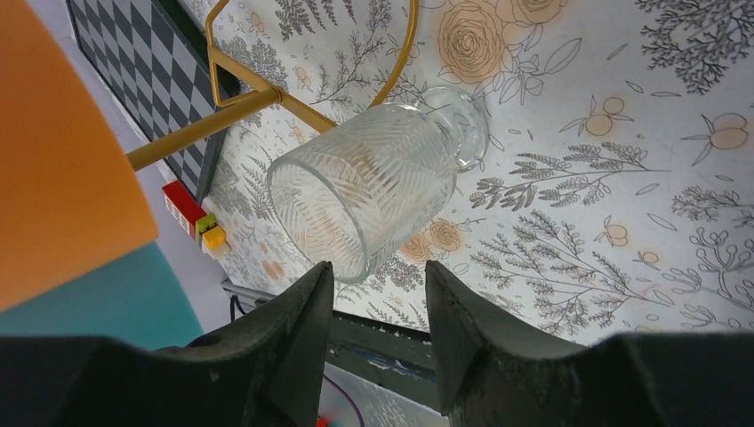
the chessboard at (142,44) left-right relation to gripper ... left
the floral cloth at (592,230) left-right relation to gripper ... right
fingertips to the chessboard along approach axis ... 34.5 centimeters
the floral cloth depth along approach from the gripper tips ... 4.9 centimeters
